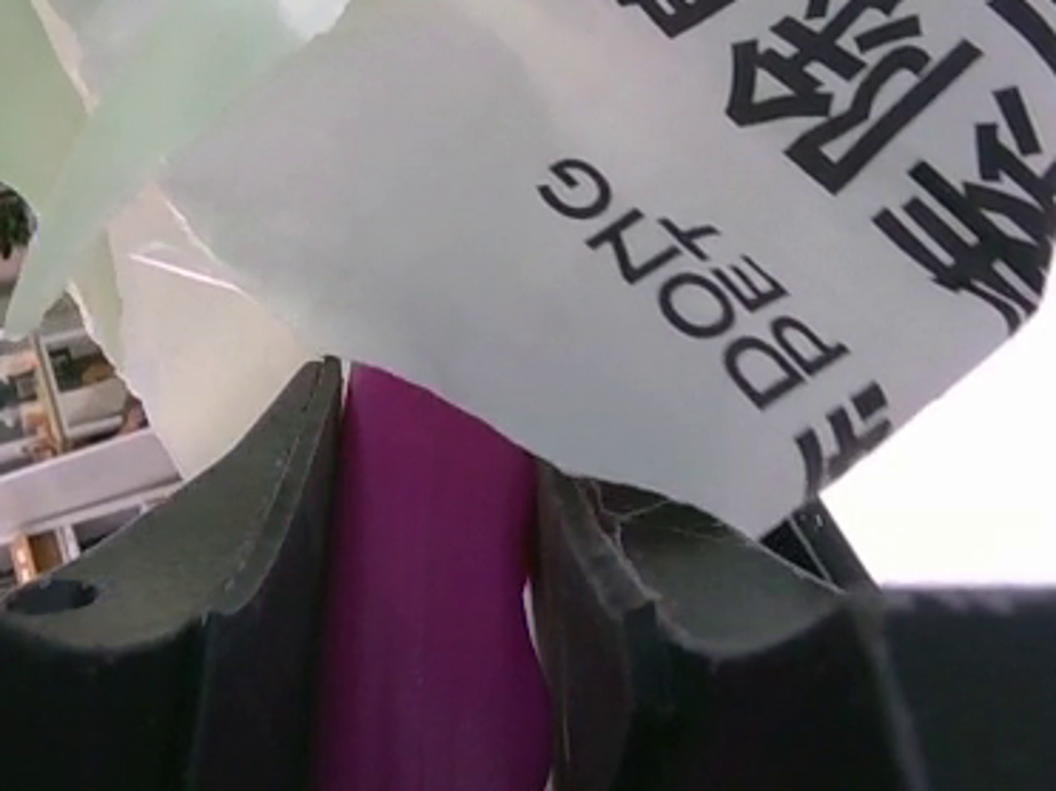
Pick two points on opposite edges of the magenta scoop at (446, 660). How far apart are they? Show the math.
True size ≈ 2.0 cm
Endpoints: (325, 650), (540, 669)
Size in the image = √((540 − 325)² + (669 − 650)²) = 216 px
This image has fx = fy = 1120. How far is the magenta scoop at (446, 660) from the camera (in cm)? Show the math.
Distance from the camera = focal length × true size / size in the image = 1120 × 2.0 / 216 = 10.4 cm
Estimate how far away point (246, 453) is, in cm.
10.9
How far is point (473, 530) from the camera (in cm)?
10.7
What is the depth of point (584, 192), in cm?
11.0
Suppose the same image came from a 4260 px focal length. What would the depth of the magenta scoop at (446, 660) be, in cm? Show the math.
Distance from the camera = focal length × true size / size in the image = 4260 × 2.0 / 216 = 39.4 cm
